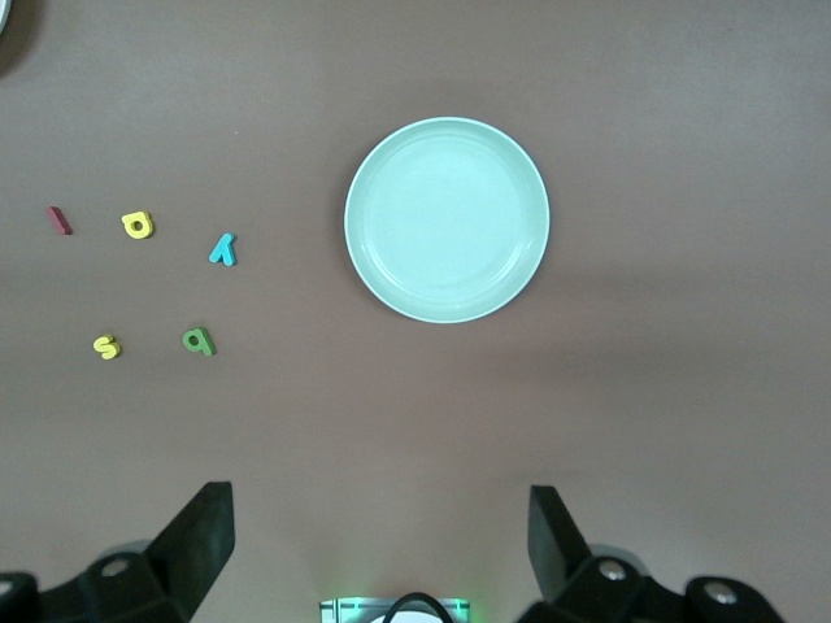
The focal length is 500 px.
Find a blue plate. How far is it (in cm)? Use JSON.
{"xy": [446, 221], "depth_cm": 50.6}
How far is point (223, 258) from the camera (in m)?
0.511
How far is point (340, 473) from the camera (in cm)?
59.8
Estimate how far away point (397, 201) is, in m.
0.498
